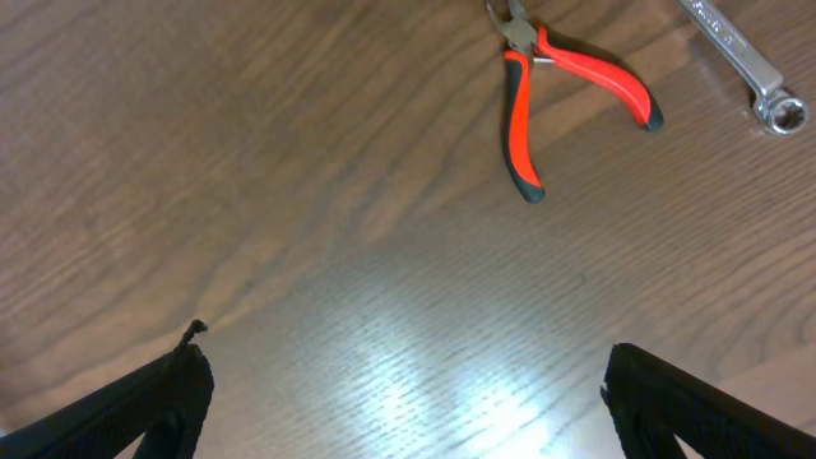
[request] teleop check: sideways distance from claw to the silver wrench at (x=780, y=110)?
[reply] 195 millimeters to the right or so.
[request] The silver wrench at (x=780, y=110) — how far ahead of the fingertips along the approach axis?
[reply] 149 millimeters ahead.
[request] Which way in the onboard image, up or down, gets the tool pointing at the silver wrench at (x=780, y=110)?
[reply] Head up to aim at the silver wrench at (x=780, y=110).
